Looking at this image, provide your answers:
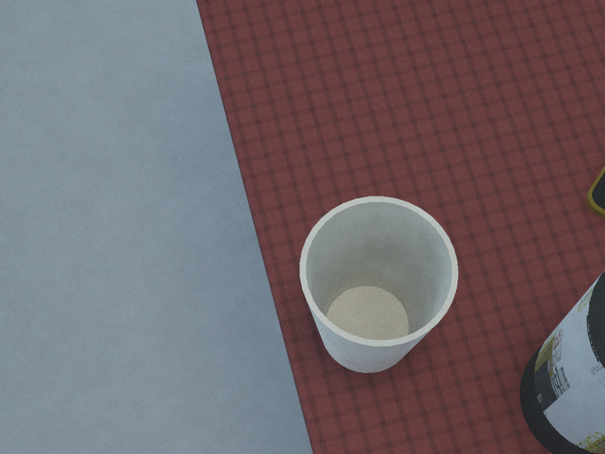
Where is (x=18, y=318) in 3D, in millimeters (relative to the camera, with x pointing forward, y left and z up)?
(1423, 398, -129)

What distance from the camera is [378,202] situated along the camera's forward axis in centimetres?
50.9

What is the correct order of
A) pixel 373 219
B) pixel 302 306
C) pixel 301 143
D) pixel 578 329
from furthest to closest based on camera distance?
pixel 301 143 → pixel 302 306 → pixel 373 219 → pixel 578 329

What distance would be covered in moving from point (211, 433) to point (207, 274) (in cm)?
22.5

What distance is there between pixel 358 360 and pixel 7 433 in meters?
0.952

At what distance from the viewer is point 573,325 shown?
0.465 meters

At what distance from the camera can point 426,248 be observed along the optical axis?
0.525 meters

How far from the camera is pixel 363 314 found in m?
0.591

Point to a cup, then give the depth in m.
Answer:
(376, 280), 0.589 m

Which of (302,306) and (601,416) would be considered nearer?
(601,416)

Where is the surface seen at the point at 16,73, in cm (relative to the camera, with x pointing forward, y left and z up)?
(156.7, 44.1, 23.7)

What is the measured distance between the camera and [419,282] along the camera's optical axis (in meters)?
0.554

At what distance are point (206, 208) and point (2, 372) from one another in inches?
14.37

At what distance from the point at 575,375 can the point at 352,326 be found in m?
0.156

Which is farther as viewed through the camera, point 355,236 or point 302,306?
point 302,306

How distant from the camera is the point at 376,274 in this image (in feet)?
1.911

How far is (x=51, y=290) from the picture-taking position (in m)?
1.438

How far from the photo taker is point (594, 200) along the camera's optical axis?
0.613 m
